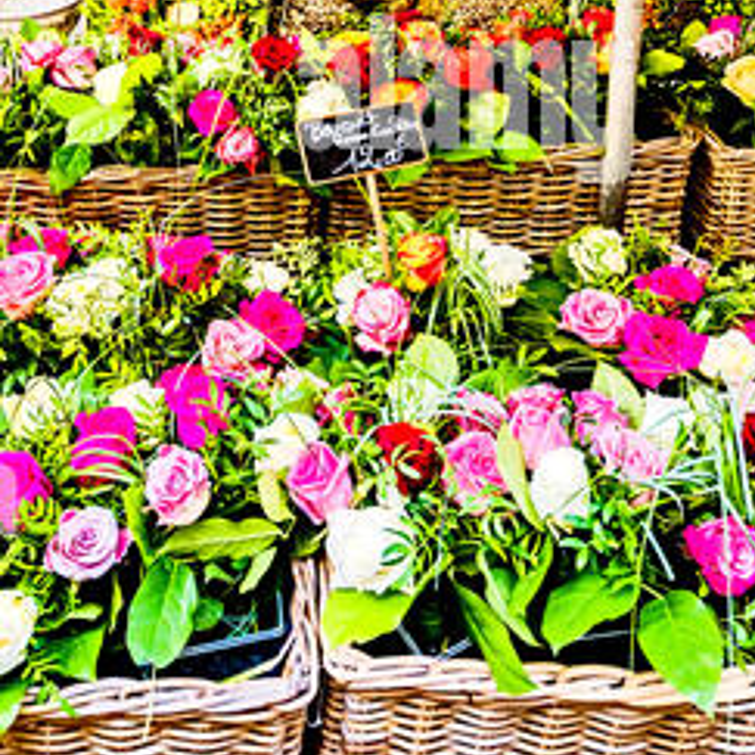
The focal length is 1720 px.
distance from camera to the wicker basket at column 607, row 728?
A. 1.2 m B. 0.6 m
=> A
Confirm or deny: the green leaf at column 685, row 644 is wider than 0.03 m.
A. Yes B. No
=> A
Roughly how long would you say the green leaf at column 685, row 644 is? Roughly is fine.
=> 0.1 m
From the camera, how far is the chalkboard sign at column 361, row 144?
A. 2.7 m B. 1.5 m
=> B
Estimate the physical length of the chalkboard sign at column 361, row 144 from the picture.
A. 0.1 m B. 0.2 m C. 0.7 m D. 0.4 m
=> A
